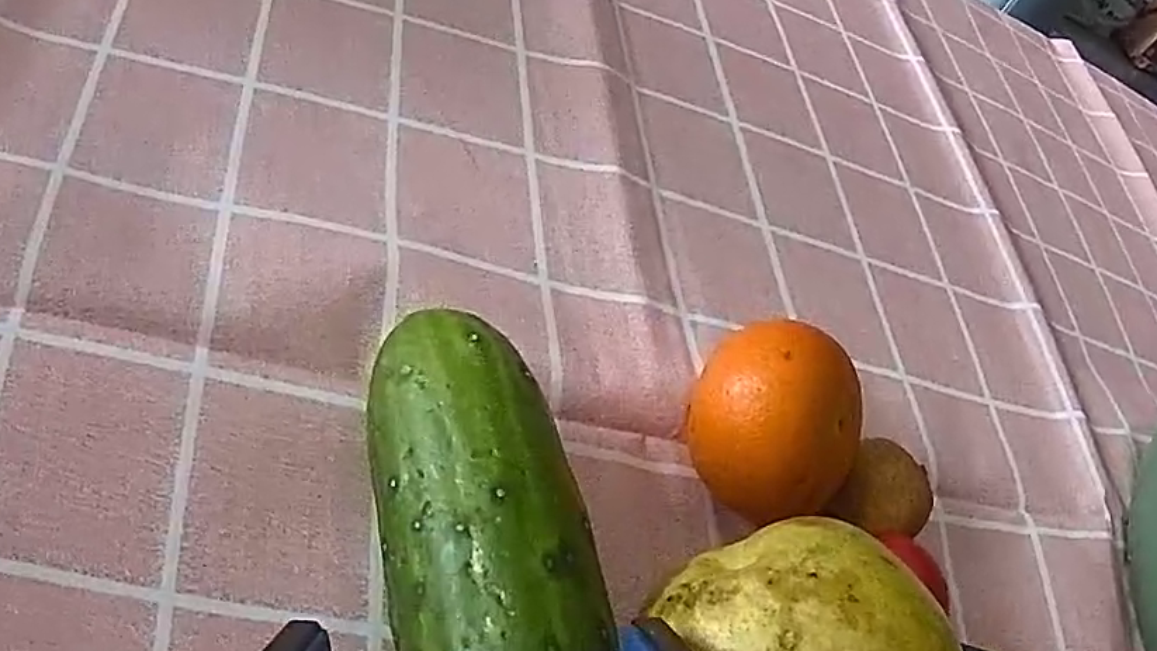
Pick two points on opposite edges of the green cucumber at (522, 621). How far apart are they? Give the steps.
True size ≈ 3.6 cm
Endpoints: (390, 639), (613, 609)
Apparent size = √((613 − 390)² + (639 − 609)²) = 225 px
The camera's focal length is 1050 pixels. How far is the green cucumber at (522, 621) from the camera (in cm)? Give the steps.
Depth = focal length × true size / apparent size = 1050 × 3.6 / 225 = 16.8 cm
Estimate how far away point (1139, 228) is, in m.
0.432
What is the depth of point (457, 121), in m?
0.271
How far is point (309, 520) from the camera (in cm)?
19.2
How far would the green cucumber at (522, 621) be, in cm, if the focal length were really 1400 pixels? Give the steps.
Depth = focal length × true size / apparent size = 1400 × 3.6 / 225 = 22.4 cm
